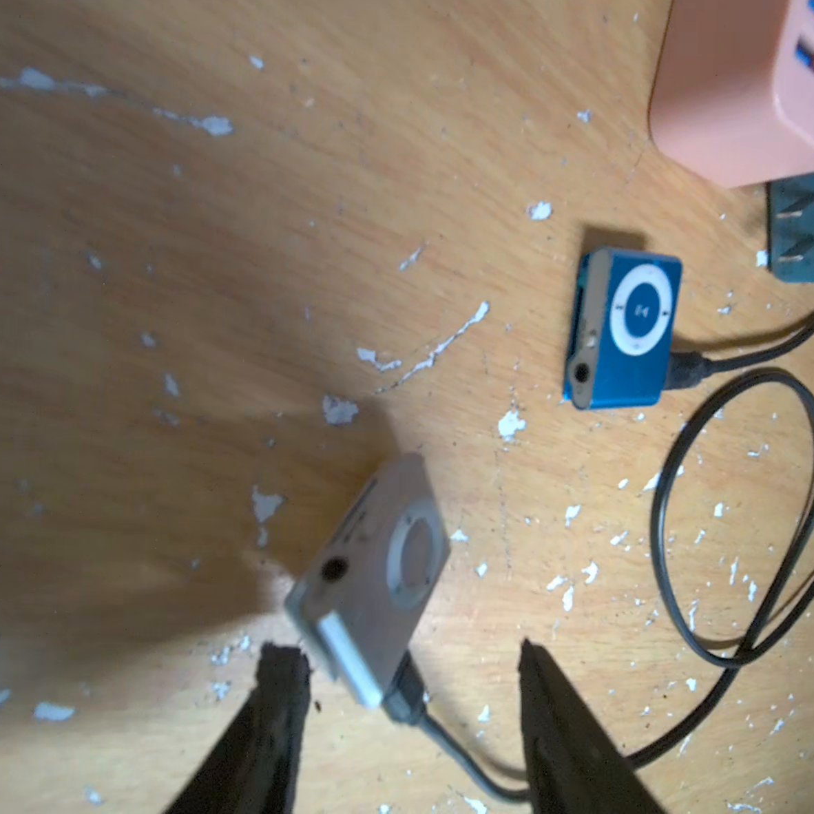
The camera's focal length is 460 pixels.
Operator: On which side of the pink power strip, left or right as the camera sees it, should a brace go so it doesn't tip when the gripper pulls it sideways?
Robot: Left
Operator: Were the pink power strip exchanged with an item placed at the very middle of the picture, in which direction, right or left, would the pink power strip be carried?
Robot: Left
